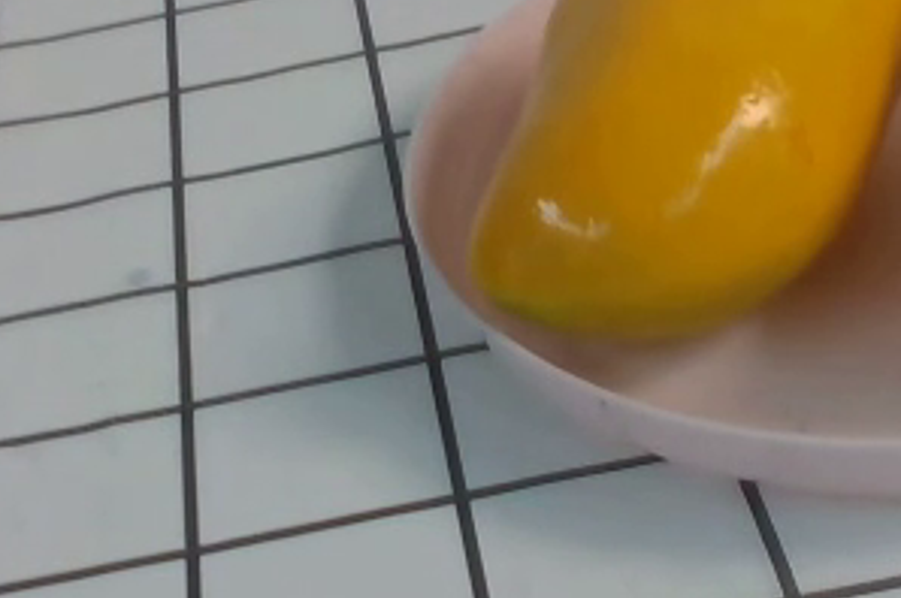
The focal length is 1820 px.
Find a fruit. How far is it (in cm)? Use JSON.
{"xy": [730, 40], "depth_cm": 30.4}
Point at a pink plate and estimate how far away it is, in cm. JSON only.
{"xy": [869, 382], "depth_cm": 31.6}
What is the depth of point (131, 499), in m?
0.330
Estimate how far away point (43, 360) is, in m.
0.364
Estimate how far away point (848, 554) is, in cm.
29.0
